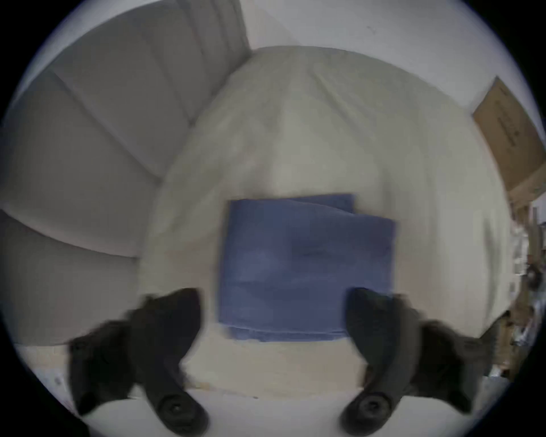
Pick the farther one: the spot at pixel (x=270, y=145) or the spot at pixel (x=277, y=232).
The spot at pixel (x=270, y=145).
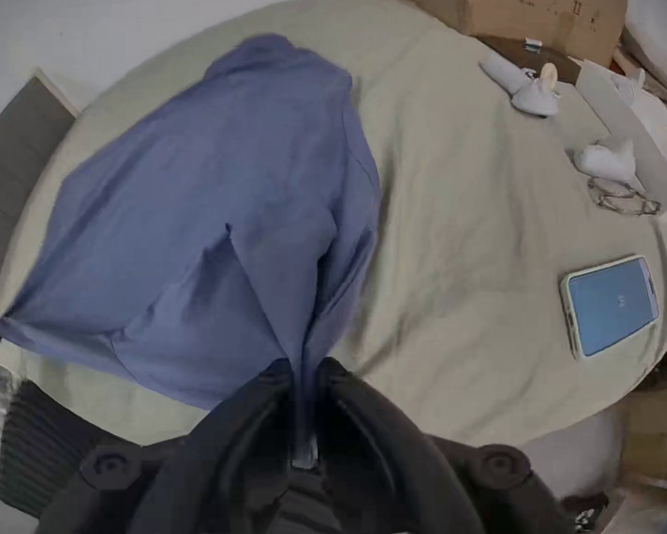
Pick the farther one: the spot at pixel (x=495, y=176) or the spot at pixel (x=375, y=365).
The spot at pixel (x=495, y=176).
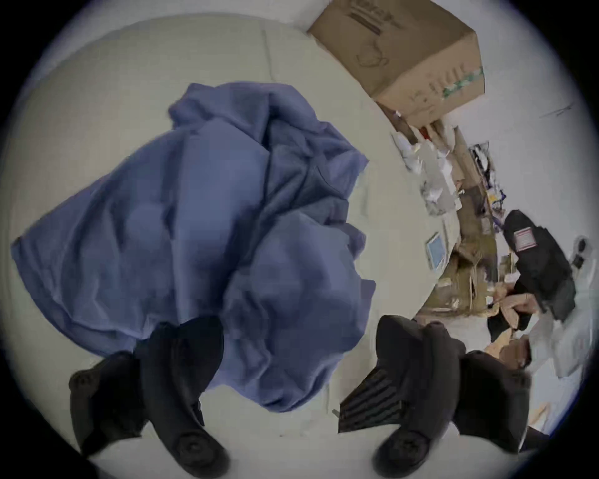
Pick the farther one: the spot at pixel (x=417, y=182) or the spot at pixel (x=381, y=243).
The spot at pixel (x=417, y=182).
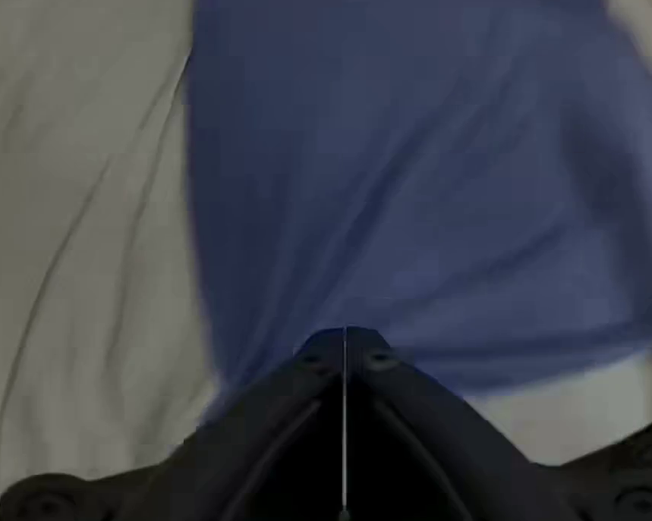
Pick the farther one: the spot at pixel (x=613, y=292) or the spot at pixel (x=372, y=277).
The spot at pixel (x=613, y=292).
